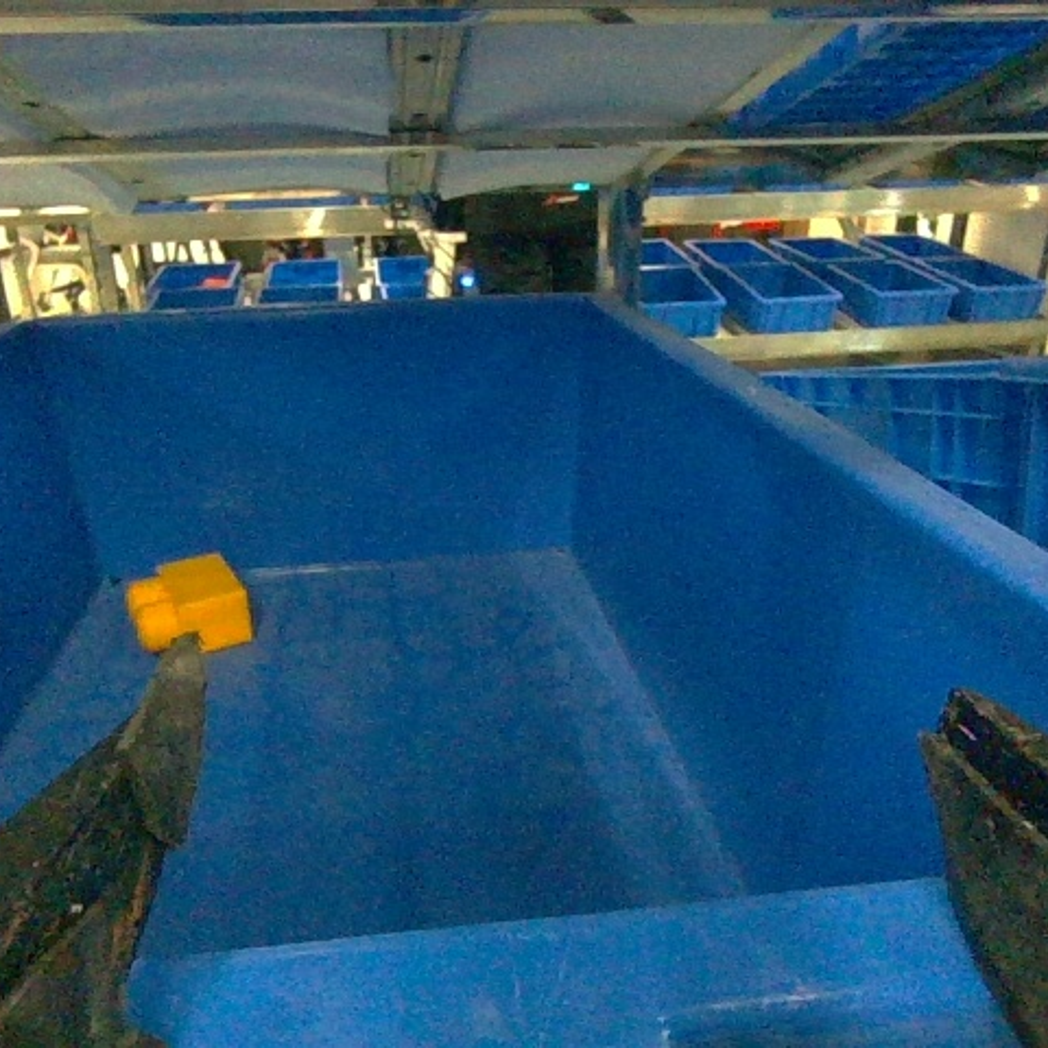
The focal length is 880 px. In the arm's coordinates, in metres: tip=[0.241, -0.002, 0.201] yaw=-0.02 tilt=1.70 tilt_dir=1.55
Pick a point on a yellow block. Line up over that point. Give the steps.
Yellow block: at (193, 594)
Going straight down, the gripper lands at: (555, 909)
Offset right in the picture: about -0.173 m
Offset up in the picture: about 0.354 m
Picture right, in the arm's axes = (cos(yaw), sin(yaw)) = (cos(-0.02), sin(-0.02)) = (1.000, -0.020)
Picture up, in the arm's axes = (-sin(yaw), cos(yaw)) = (0.020, 1.000)
Move = offset right * picture right + offset up * picture up = -0.173 * (1.000, -0.020) + 0.354 * (0.020, 1.000) = (-0.166, 0.357) m
Target = tip + move = (0.241, -0.002) + (-0.166, 0.357) = (0.075, 0.355) m
Distance to move = sqrt((-0.166)^2 + 0.357^2) = 0.394 m
Already lined up (within 0.02 m)? 0.394 >= 0.02, so no
